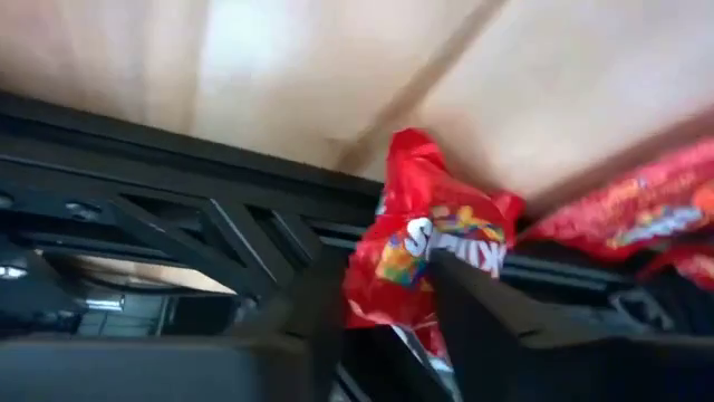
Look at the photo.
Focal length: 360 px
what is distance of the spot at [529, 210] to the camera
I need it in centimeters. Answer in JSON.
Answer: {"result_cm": 16.0}
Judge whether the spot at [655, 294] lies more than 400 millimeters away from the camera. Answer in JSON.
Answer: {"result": false}
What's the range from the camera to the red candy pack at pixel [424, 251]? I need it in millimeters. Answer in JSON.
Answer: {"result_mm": 99}
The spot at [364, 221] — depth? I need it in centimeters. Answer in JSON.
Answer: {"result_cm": 12.5}
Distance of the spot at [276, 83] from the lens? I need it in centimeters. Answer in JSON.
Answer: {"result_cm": 9.6}
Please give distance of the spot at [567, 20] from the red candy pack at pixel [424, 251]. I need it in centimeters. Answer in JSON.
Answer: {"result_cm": 6.4}
